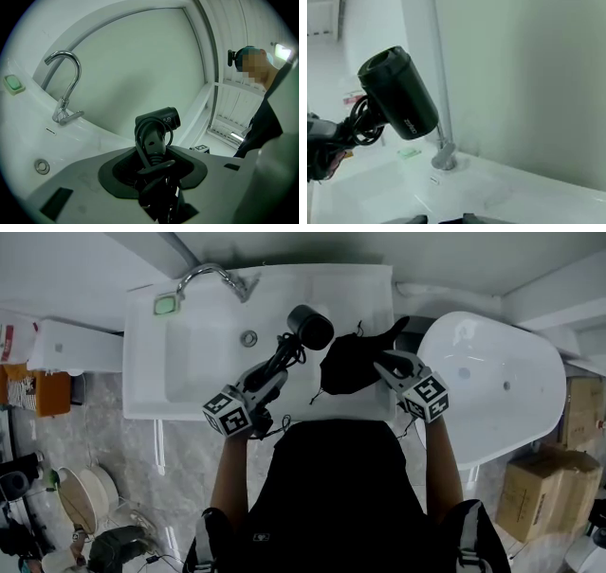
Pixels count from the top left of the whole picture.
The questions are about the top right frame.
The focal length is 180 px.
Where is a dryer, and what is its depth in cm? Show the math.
Location: (401, 93)
Endpoints: (376, 107), (422, 83)
Apparent size = √((422 − 376)² + (107 − 83)²) = 52 px
Real size ≈ 7.7 cm
Depth = focal length × real size / apparent size = 180 × 7.7 / 52 = 26.7 cm
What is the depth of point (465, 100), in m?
0.759
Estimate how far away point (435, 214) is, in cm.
56.8
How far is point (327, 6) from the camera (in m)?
2.421
